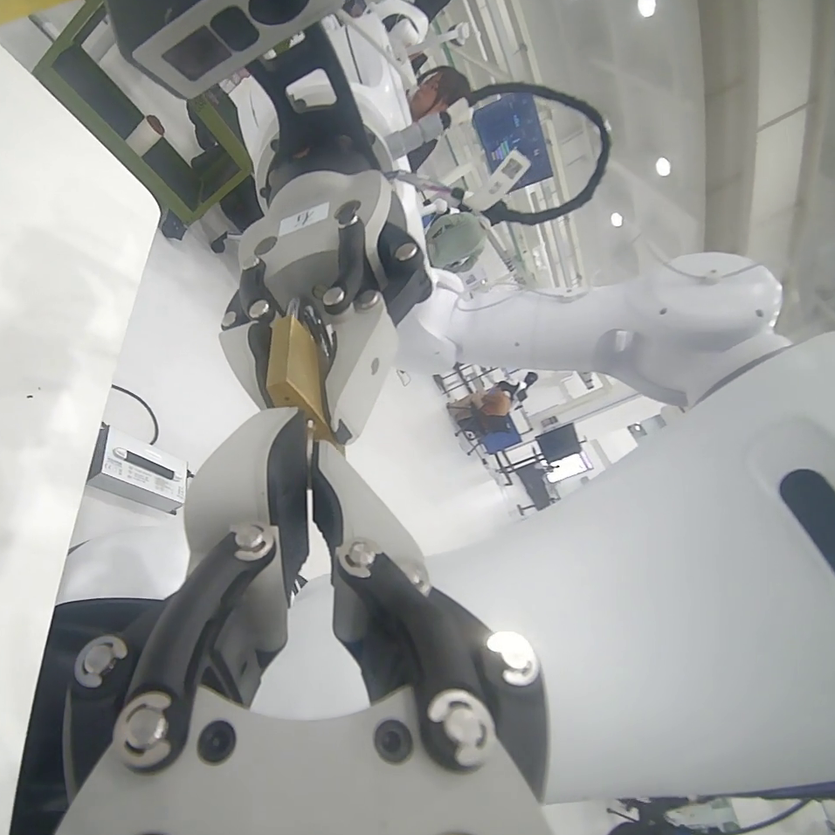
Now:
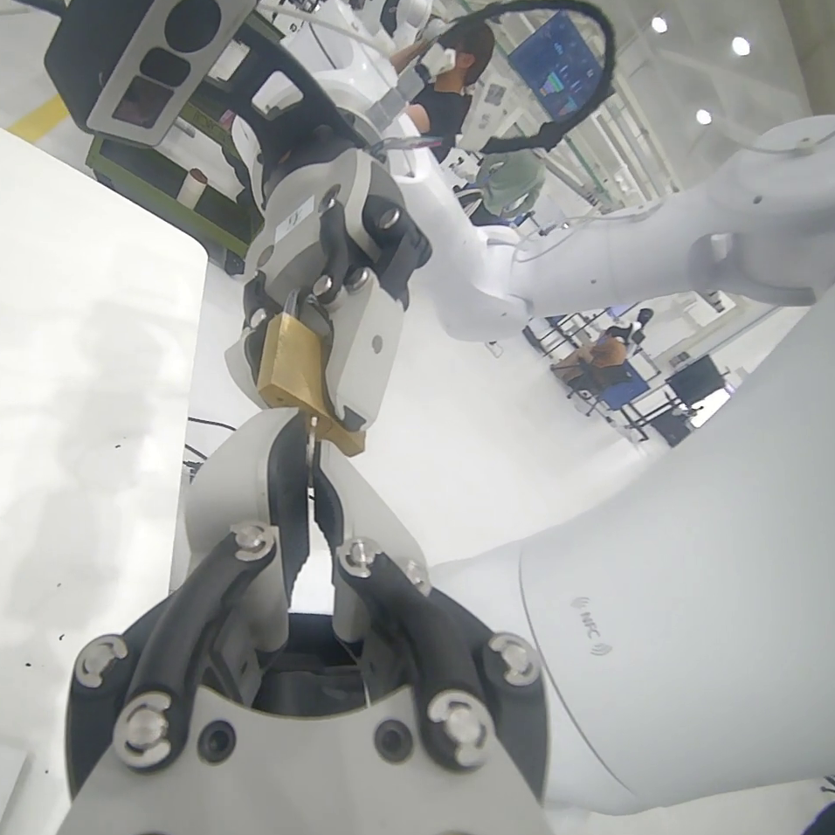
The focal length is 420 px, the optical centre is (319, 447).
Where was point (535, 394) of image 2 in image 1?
[429, 425]
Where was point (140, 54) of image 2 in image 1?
[217, 7]
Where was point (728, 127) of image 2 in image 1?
[633, 234]
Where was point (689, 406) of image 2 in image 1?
[549, 463]
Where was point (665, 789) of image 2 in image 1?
hidden
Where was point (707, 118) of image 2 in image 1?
[618, 221]
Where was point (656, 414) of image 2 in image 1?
[522, 464]
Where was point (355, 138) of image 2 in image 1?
[371, 158]
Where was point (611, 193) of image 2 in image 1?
[527, 264]
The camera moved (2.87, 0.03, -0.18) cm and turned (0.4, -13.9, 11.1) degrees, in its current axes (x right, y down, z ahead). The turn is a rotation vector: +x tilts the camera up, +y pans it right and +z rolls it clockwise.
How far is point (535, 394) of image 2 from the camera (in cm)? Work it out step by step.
In image 1: (429, 425)
Lens distortion: small
Corrected for the turn = (429, 425) rotated by (-0.4, 13.9, -11.1) degrees = (540, 393)
Shift in x = 540 − 535 = 5 px, too small to triangulate
Estimated depth ≈ 404.6 cm
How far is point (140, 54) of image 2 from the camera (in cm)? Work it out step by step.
In image 1: (217, 7)
Lens distortion: too large to triangulate
Estimated depth ≈ 11.6 cm
